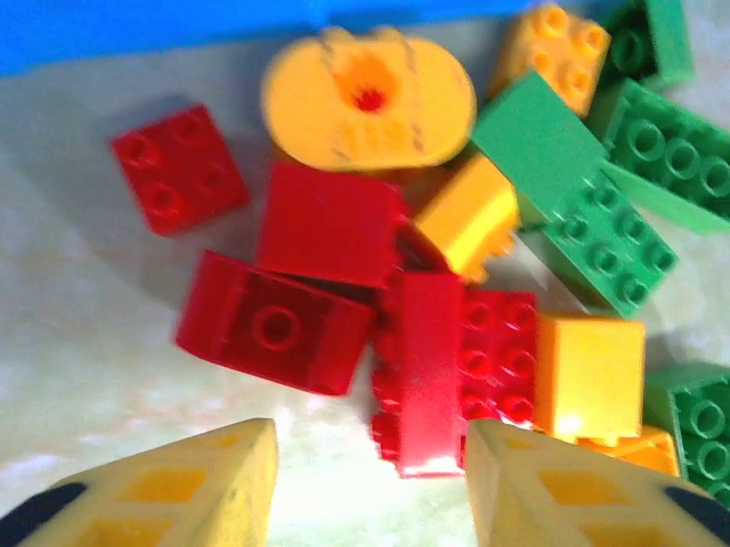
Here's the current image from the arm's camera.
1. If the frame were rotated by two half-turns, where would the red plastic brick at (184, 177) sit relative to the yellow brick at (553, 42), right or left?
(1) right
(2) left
2
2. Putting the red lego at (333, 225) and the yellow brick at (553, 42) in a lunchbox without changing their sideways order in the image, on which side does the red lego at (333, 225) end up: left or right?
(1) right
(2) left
2
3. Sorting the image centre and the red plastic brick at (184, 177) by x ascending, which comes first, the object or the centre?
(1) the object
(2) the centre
1
